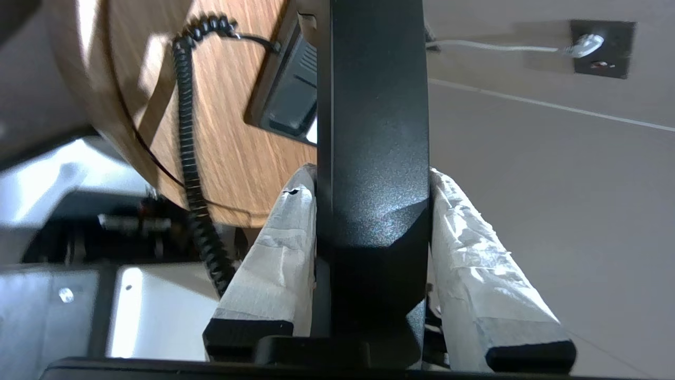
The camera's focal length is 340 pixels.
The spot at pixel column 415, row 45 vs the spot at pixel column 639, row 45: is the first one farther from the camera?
Nope
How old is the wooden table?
The photo can't show how old the table is.
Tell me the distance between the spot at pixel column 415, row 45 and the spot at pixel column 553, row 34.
It's about 68.2 cm.
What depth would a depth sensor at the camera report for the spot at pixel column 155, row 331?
47.6 cm from the camera.
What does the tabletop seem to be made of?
It seems to be made of wood, or something with a wood-grain finish.
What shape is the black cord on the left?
A coiled spiral.
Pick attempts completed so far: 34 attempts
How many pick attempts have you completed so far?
34 attempts.
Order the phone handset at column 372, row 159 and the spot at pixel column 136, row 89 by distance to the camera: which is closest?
the phone handset at column 372, row 159
